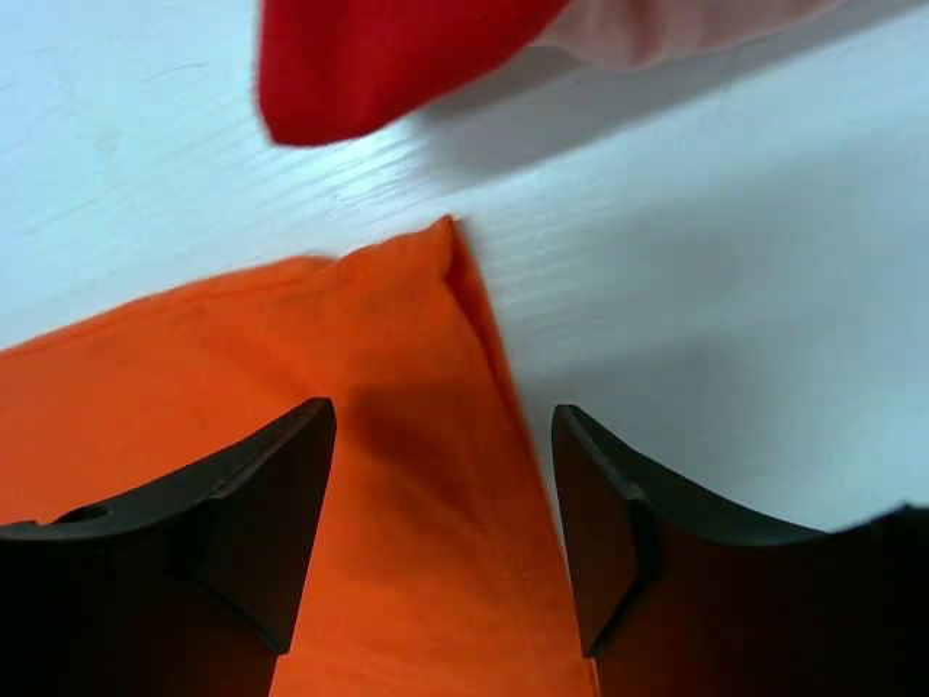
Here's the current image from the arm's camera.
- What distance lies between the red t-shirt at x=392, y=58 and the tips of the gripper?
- About 0.090 m.
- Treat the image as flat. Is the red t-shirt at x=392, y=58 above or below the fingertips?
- Above.
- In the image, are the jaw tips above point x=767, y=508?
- Yes.
